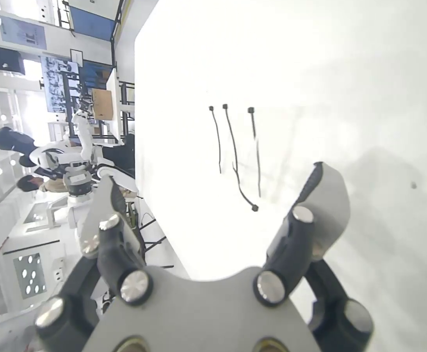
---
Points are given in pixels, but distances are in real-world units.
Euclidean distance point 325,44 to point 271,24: 0.066 metres.
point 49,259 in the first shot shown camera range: 4.528 metres.
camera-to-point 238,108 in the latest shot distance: 0.218 metres.
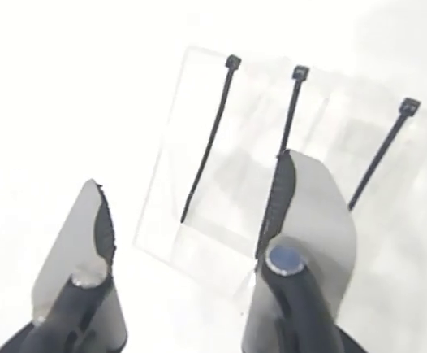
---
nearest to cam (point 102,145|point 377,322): Point 377,322.
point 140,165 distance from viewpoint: 0.212 metres.
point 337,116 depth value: 0.167 metres.
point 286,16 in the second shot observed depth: 0.169 metres.
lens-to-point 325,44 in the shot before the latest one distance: 0.134 metres.
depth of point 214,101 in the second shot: 0.189 metres.
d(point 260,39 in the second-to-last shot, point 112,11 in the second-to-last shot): 4.871 metres.
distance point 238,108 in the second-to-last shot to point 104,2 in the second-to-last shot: 4.689 metres.
